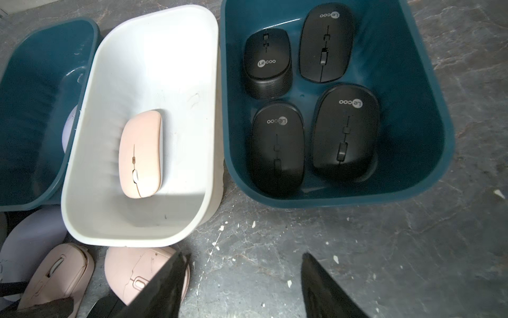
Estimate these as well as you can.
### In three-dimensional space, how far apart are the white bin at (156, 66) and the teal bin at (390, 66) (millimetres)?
about 285 mm

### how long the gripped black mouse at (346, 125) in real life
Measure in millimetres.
about 89 mm

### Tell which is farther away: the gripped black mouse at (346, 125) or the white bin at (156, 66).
the white bin

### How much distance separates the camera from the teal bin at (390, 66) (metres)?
about 0.167 m

